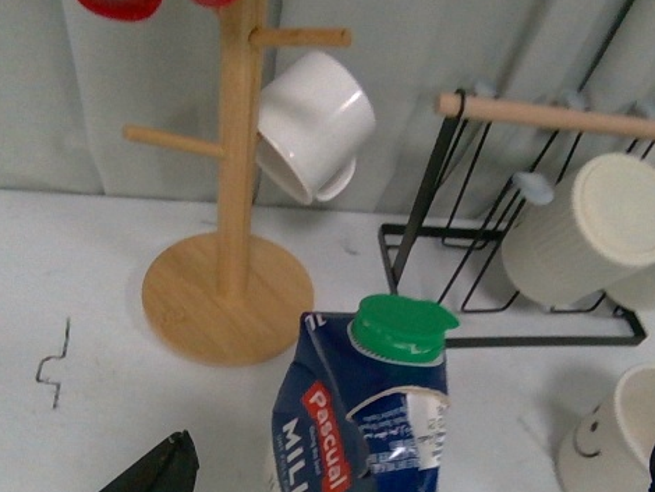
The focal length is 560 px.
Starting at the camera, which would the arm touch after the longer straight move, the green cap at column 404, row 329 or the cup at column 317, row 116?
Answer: the cup
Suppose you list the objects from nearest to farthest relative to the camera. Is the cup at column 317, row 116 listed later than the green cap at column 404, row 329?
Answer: yes
